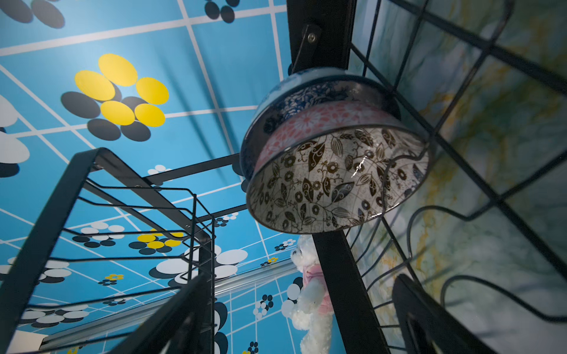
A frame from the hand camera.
**Checking: how far is the point at (116, 165) from the point at (350, 289), in millimeters? Digits only.**
296

**How far is the point at (217, 297) from me, looking through this camera, in millimeters? Digits only.**
701

**Find the distance between the point at (384, 292) and the camera. (in millimeters) Digits only.**
245

**Which one is deeper in the image, the point at (350, 289) or the point at (116, 165)?**
point at (350, 289)

**I'm trying to figure out how much farther back the point at (444, 195) is than the point at (476, 198). Any idea, in millimeters? Digits only.**
21

